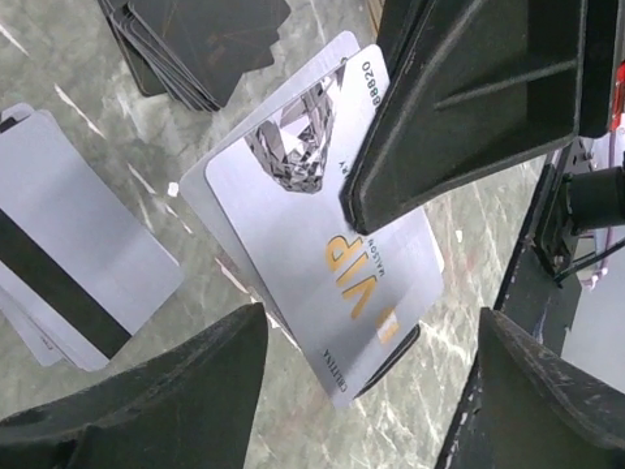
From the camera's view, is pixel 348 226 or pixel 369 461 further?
pixel 369 461

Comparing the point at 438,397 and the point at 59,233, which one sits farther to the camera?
the point at 438,397

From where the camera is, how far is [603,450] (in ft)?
0.182

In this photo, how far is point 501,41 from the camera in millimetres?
150

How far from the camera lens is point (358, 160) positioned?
13.5cm

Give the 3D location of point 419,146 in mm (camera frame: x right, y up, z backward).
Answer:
(27, 22, -140)

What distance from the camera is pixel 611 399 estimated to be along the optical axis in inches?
3.15

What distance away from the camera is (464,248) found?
1.438ft

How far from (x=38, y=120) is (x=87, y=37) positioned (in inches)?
1.98

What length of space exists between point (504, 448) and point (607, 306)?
0.641 m

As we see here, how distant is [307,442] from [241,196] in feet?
0.727

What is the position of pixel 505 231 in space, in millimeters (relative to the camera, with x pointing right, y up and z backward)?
(176, 3, -493)

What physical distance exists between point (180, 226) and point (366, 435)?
168 mm

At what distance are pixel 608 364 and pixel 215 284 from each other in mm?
552

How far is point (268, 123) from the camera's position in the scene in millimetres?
122

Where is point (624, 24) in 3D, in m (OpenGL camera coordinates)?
(0.088, 0.060, -0.149)

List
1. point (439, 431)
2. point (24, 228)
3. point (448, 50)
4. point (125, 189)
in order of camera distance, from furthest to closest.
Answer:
point (439, 431)
point (125, 189)
point (24, 228)
point (448, 50)

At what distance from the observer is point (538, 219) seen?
53.7 centimetres

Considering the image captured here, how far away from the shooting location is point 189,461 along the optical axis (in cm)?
9.3

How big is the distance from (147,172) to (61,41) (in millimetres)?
61

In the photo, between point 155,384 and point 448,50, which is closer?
point 155,384

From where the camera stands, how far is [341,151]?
134mm

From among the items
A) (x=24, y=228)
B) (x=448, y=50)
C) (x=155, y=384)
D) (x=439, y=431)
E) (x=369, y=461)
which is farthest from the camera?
(x=439, y=431)
